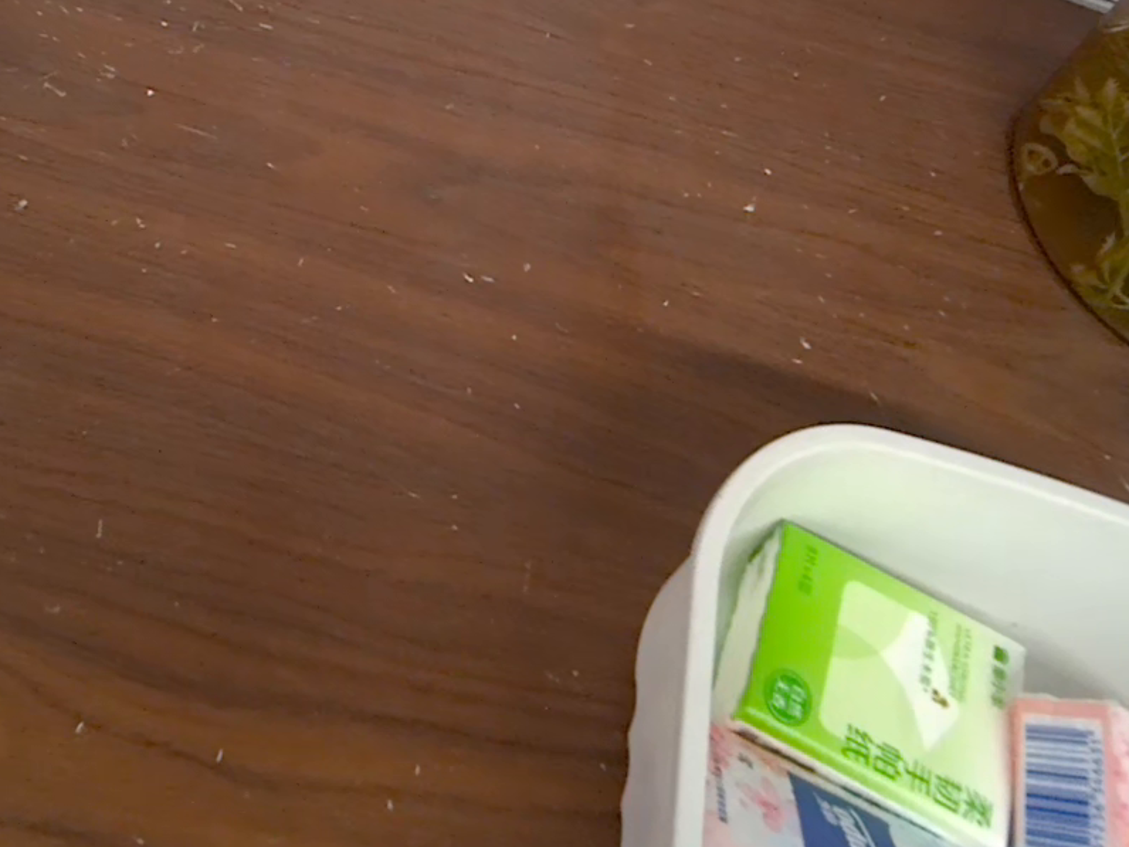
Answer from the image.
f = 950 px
**Question:** Is the packets's width under 1 inch?
**Answer:** no

**Question:** Give me the depth of the packets. (in inches)
**Answer:** 10 inches

